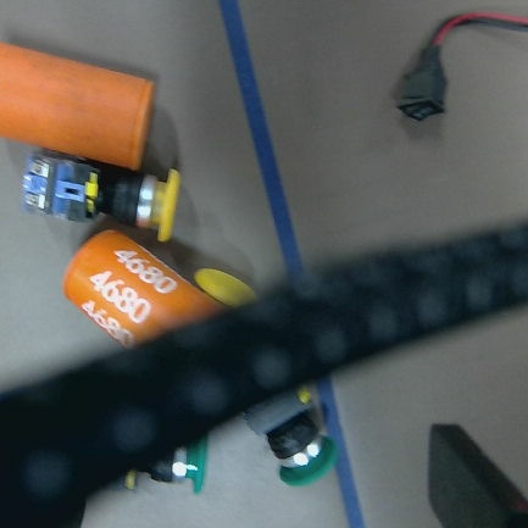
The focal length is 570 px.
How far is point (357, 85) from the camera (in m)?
0.315
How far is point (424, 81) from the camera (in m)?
0.300
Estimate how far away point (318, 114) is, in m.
0.316
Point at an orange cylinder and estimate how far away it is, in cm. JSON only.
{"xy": [35, 98], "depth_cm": 26.6}
